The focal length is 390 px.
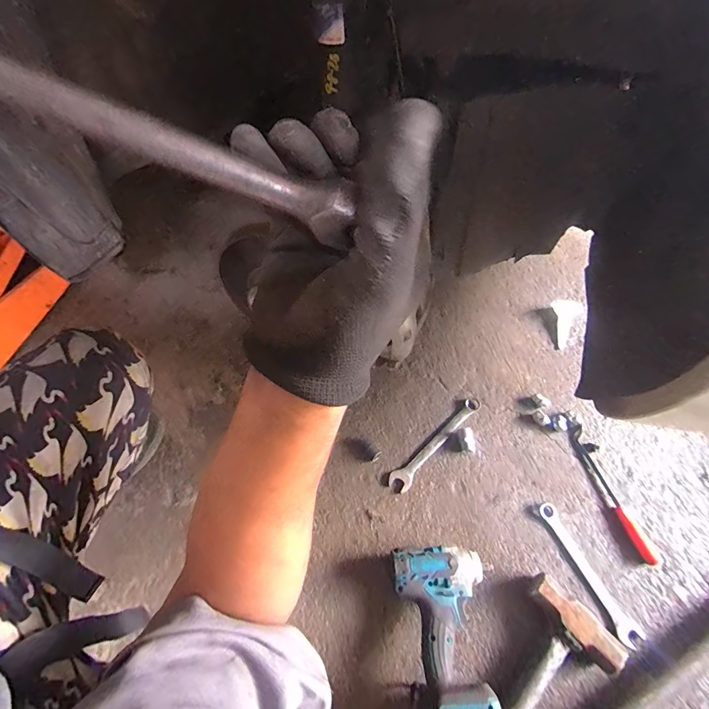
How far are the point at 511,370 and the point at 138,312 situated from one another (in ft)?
2.684

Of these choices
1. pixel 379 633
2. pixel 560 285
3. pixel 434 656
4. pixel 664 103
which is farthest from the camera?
pixel 560 285

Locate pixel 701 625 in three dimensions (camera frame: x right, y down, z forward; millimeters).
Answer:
(493, 383, 574)

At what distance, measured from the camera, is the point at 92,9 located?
1.210 ft

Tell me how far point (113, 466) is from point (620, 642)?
0.699m

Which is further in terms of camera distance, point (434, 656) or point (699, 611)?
point (699, 611)

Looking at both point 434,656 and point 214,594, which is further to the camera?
point 434,656

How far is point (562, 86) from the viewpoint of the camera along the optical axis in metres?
0.472

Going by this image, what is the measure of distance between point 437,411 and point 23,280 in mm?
863

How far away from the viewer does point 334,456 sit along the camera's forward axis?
693 millimetres

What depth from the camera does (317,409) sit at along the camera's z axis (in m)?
0.192

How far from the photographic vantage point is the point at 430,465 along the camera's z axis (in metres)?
0.696

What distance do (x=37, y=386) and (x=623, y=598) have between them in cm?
79.6

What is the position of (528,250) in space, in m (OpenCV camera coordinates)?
(0.282, -0.171, 0.630)

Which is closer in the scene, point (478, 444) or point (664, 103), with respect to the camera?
point (664, 103)

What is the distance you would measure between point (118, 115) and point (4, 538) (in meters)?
0.373

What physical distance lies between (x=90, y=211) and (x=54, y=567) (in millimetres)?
451

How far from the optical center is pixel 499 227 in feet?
1.993

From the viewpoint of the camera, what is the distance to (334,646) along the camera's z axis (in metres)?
0.573

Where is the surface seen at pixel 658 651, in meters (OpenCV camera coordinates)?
(0.421, 0.409, 0.559)

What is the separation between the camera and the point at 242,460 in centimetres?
23.0

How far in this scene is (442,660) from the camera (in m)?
0.518

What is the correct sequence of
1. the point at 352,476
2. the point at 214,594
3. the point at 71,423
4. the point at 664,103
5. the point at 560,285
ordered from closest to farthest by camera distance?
the point at 214,594
the point at 71,423
the point at 664,103
the point at 352,476
the point at 560,285
